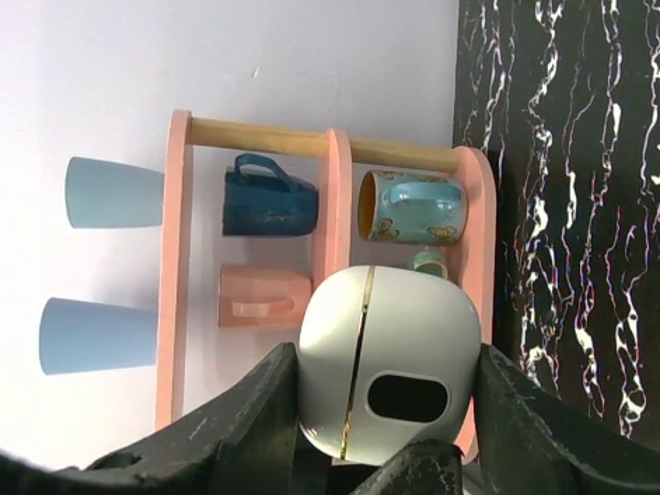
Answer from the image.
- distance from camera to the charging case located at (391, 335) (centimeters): 12.7
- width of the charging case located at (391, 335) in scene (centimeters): 4.2
